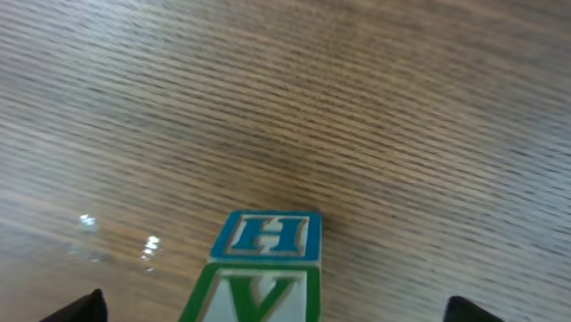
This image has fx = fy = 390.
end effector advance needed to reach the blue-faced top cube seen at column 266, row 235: 0.02 meters
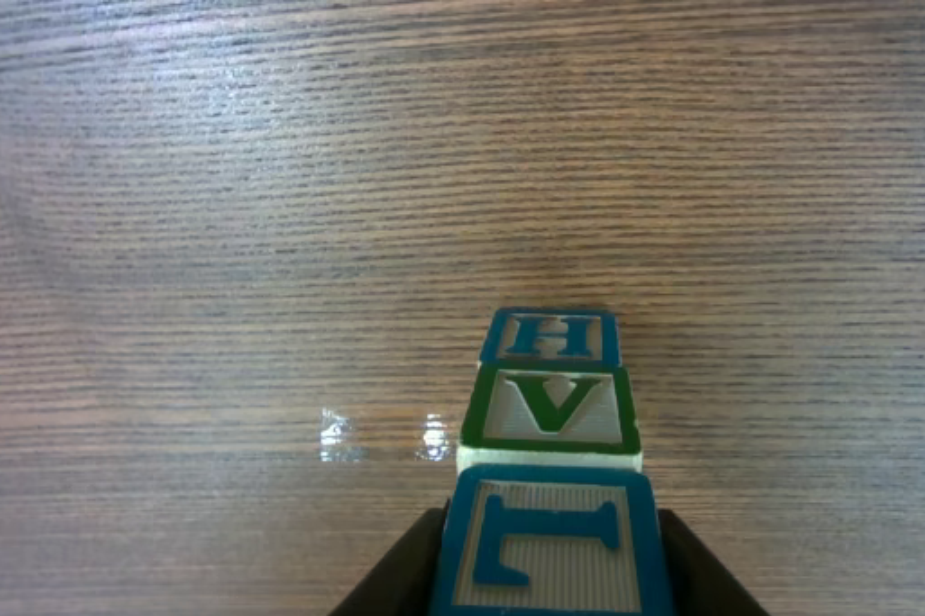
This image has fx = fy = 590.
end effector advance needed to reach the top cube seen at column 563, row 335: 0.04 meters
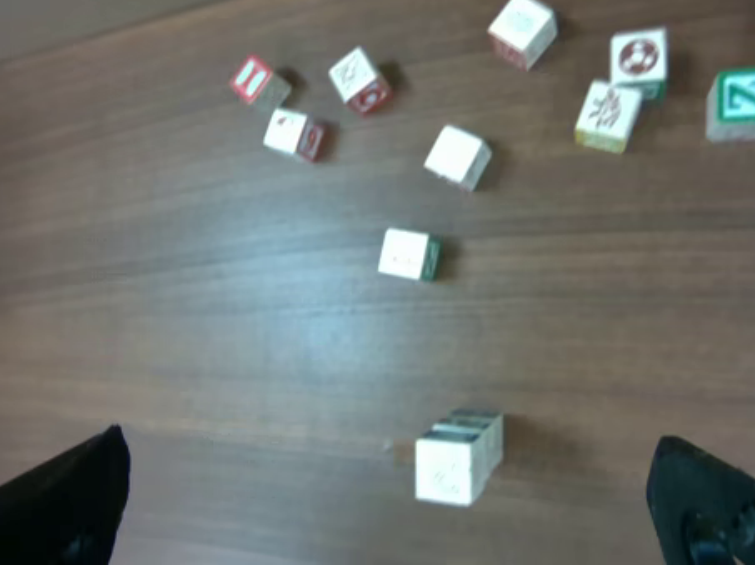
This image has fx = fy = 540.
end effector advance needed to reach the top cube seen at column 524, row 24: 0.31 meters
